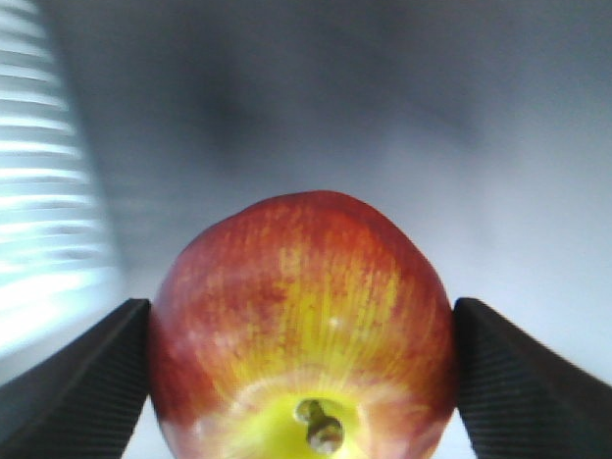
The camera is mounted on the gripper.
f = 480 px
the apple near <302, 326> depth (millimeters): 94
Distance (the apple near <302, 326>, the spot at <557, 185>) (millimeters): 158
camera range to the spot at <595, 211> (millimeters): 206
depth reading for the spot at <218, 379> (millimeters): 97
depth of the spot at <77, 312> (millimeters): 244
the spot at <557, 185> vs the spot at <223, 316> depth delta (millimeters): 109
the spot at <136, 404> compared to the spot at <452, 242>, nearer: spot at <136, 404>
